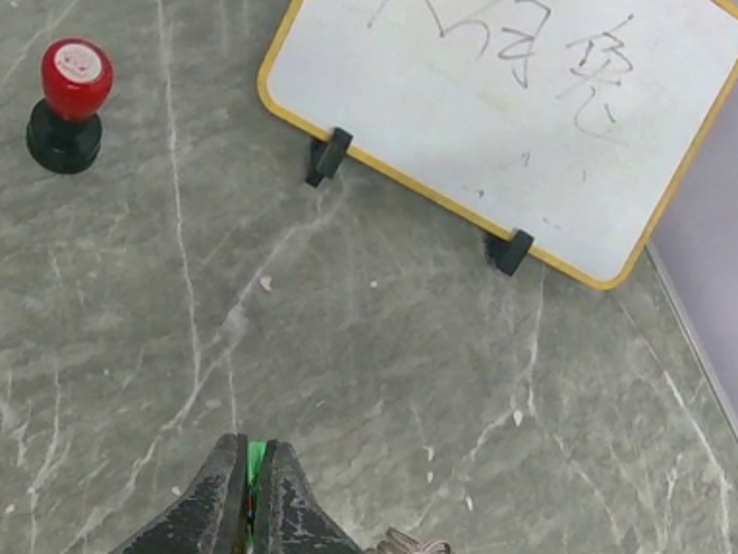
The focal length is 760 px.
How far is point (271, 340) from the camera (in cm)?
45.9
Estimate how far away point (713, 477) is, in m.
0.57
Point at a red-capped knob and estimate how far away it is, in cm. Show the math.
Location: (78, 78)
Edge pixels: (77, 39), (77, 120)
Apparent size = 120 - 39 = 81 px
Physical size: about 4.0 cm
Distance = focal length * physical size / apparent size = 760 * 4.0 / 81 = 37.5 cm
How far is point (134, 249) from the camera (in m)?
0.44
